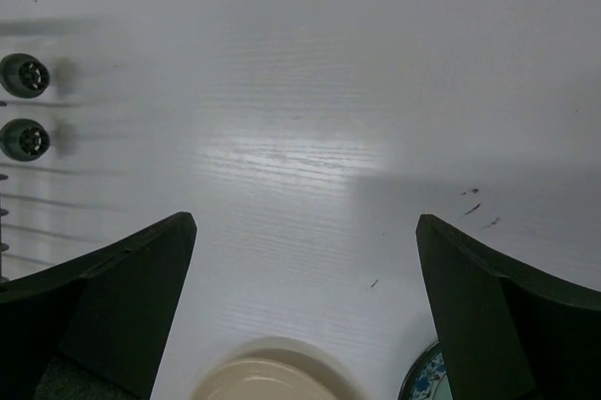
Keeping the gripper fixed, to line up with it the blue-and-white plate @ (424, 395) would have to be pushed in this view to the left.
The beige plate @ (247, 385) sits, compared with the blue-and-white plate @ (424, 395), to the left in the photo.
